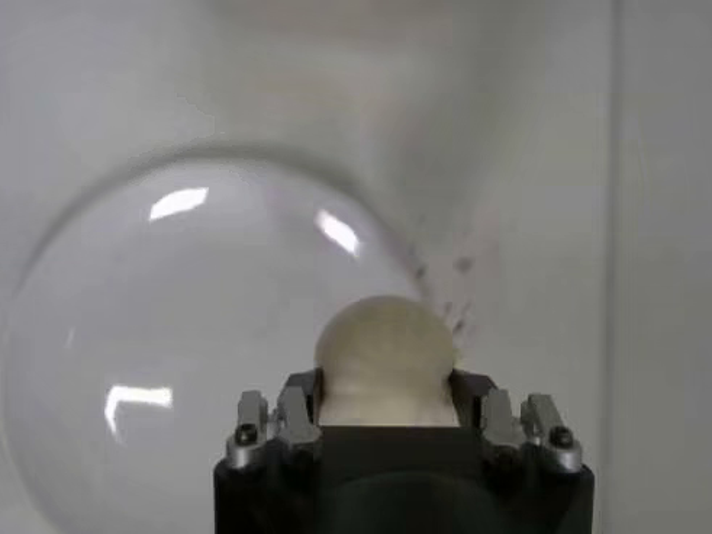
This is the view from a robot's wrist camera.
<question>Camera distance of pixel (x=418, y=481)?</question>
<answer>0.134 metres</answer>
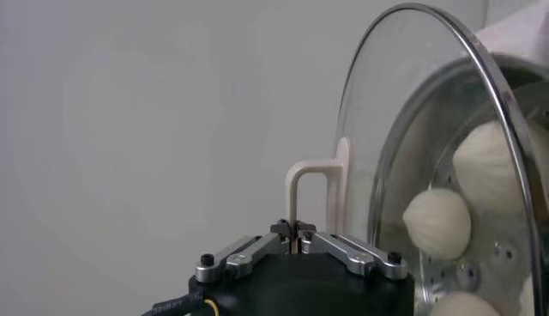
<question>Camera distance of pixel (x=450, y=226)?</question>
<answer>0.286 metres</answer>
